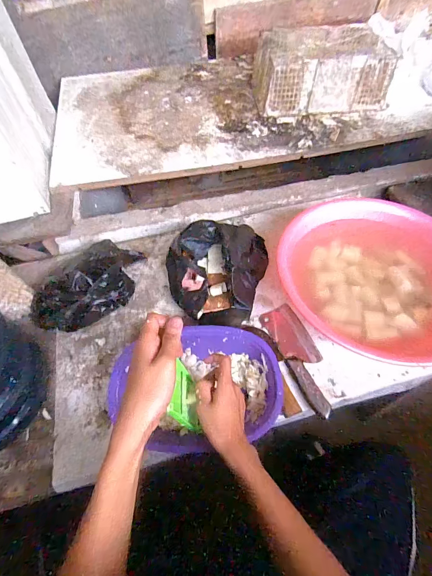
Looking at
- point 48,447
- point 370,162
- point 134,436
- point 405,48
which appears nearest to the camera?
point 134,436

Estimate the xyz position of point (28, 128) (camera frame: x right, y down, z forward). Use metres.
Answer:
(-0.551, -0.466, 0.883)

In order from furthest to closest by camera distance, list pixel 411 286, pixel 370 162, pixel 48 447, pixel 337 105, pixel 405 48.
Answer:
pixel 405 48, pixel 337 105, pixel 370 162, pixel 411 286, pixel 48 447

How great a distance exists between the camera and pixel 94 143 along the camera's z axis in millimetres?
1010

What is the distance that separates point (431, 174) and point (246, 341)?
0.794m

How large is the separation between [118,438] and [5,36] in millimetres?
1119

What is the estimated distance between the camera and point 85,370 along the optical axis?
63.6cm

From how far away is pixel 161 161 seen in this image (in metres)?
0.951

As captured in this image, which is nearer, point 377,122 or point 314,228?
point 314,228

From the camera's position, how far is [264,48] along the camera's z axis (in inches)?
43.11

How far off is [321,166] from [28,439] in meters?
1.073

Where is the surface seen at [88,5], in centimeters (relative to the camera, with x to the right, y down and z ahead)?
(-48.8, -108.1, 115.1)

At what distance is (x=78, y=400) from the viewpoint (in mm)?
604

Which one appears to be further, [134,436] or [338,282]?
[338,282]

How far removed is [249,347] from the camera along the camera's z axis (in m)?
0.596

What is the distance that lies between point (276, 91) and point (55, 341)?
104.3cm

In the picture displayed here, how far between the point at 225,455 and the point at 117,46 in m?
1.564

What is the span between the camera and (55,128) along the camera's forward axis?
1.053 m

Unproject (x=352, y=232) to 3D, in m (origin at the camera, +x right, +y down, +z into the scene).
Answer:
(0.338, -0.136, 0.745)

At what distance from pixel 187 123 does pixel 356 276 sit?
2.668ft

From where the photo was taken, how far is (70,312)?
649 millimetres

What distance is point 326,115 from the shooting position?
3.593 feet

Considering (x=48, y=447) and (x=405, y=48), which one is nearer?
(x=48, y=447)
